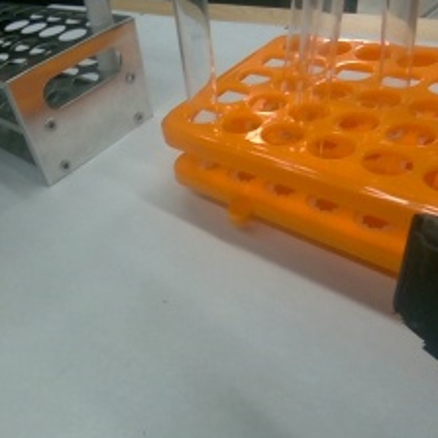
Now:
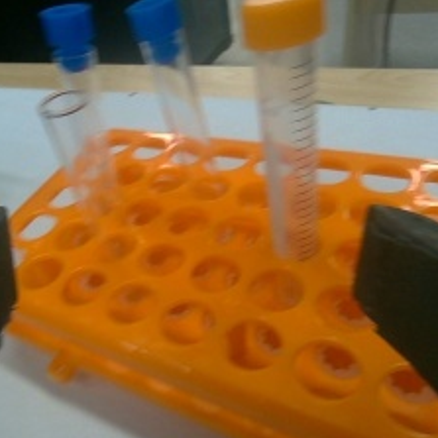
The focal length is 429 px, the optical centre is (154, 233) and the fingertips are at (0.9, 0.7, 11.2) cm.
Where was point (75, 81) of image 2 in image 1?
out of view
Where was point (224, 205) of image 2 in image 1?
[418, 91]
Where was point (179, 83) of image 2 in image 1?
out of view
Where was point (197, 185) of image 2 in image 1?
[388, 76]
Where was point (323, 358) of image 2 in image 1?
out of view
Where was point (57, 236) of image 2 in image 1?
[251, 102]
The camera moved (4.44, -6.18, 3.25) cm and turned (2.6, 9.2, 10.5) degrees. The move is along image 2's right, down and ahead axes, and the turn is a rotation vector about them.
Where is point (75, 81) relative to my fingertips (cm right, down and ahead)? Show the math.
Same point in image 1: out of view, so can't triangulate
Depth by eye ≈ 16.0 cm
Right of the camera = (x − centre x) × depth / focal length = (75 − 154) × 16.0 / 429 = -2.9 cm
Down from the camera = (y − centre y) × depth / focal length = (81 − 233) × 16.0 / 429 = -5.7 cm
Offset = (right, down, depth) − fingertips = (-2.9, -5.7, 16.0) − (0.9, 0.7, 11.2) = (-3.8, -6.4, 4.8) cm
Between the fingers? no
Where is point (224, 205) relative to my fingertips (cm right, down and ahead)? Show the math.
Same point in image 1: (418, 91)
Lens distortion: small
Corrected for the turn = (418, 91) rotated by (-2.6, -9.2, -10.5) degrees = (303, 86)
Parallax in y = 86 − 205 = -119 px
Pixels from centre = 86 − 233 = -147 px
Depth = (focal length × move down − pixels from centre × move ahead) / parallax = (429 × (-6.18) − (-147) × 3.25) / (-119) = (-2651.22 − (-477.75)) / (-119) = -2173.47 / (-119) = 18.3 cm
Right of the camera = (x − centre x) × depth / focal length = (224 − 154) × 18.3 / 429 = 3.0 cm
Down from the camera = (y − centre y) × depth / focal length = (205 − 233) × 18.3 / 429 = -1.2 cm
Offset = (right, down, depth) − fingertips = (3.0, -1.2, 18.3) − (0.9, 0.7, 11.2) = (2.1, -1.9, 7.1) cm
Between the fingers? no
